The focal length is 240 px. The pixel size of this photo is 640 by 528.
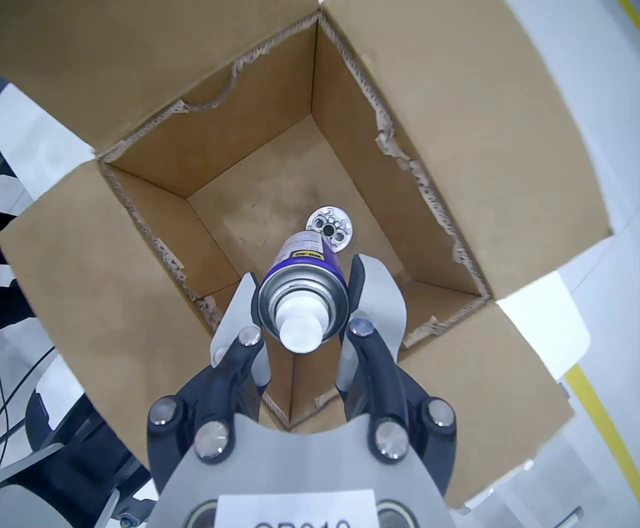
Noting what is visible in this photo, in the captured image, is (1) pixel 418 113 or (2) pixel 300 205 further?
(2) pixel 300 205

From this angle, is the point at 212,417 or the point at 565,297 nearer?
the point at 212,417

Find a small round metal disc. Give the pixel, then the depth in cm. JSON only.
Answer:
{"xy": [331, 229], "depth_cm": 31.3}

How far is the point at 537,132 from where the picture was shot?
7.59 inches

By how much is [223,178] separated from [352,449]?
14.50 inches

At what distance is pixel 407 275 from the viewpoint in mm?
369

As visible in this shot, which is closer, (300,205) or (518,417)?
(518,417)

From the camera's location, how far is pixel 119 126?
0.210 metres

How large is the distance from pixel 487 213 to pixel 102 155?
1.139 ft

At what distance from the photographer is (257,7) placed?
187 mm

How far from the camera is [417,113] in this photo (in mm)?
203

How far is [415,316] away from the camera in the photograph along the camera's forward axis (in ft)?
0.868

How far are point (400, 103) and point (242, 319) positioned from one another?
219mm

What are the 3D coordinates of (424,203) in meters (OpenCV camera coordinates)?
(0.106, -0.059, 0.229)

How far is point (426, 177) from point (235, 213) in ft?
0.857

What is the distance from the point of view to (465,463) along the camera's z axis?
199 mm

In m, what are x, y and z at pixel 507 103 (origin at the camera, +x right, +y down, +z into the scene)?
(0.166, -0.139, 0.192)

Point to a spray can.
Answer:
(302, 252)

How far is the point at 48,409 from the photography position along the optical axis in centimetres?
66.2
